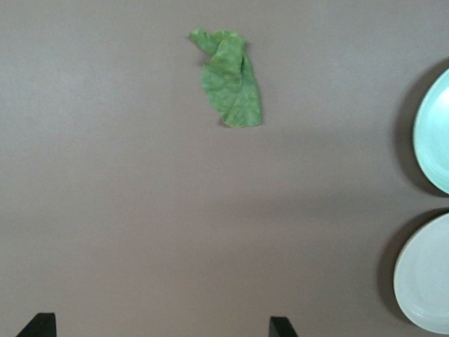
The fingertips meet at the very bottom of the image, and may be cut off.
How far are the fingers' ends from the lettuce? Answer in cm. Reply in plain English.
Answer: About 38.1 cm straight-line.
